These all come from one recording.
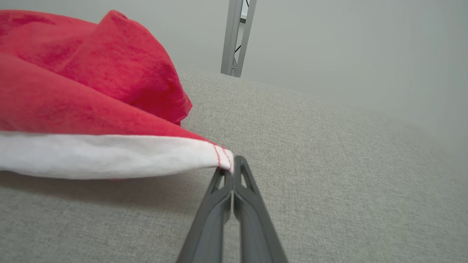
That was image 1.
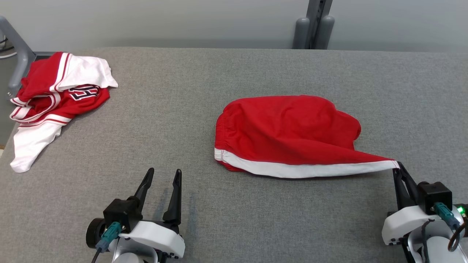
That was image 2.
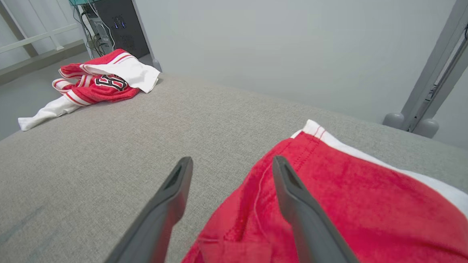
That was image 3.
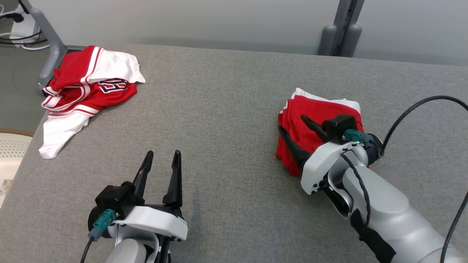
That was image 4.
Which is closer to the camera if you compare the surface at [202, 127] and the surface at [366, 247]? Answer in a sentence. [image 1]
Between the surface at [202, 127] and the surface at [366, 247], the one closer to the camera is the surface at [366, 247].
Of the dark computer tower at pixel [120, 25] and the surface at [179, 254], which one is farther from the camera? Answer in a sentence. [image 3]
For the surface at [179, 254] versus the dark computer tower at pixel [120, 25], the deeper object is the dark computer tower at pixel [120, 25].
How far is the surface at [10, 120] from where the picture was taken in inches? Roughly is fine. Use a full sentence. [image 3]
The distance from the camera to the surface at [10, 120] comes out to 48 inches.
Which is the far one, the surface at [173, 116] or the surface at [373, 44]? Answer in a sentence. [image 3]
For the surface at [173, 116] versus the surface at [373, 44], the deeper object is the surface at [373, 44].
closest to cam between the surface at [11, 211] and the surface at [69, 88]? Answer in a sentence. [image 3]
Between the surface at [11, 211] and the surface at [69, 88], the lens is nearest to the surface at [11, 211].
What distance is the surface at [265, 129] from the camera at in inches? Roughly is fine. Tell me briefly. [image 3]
The surface at [265, 129] sits 11 inches from the camera.
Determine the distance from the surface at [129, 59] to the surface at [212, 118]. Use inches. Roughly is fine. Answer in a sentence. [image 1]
Taking depth into account, the surface at [129, 59] and the surface at [212, 118] are 4 inches apart.
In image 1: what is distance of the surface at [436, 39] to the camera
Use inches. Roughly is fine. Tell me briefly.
The camera depth at the surface at [436, 39] is 20 inches.
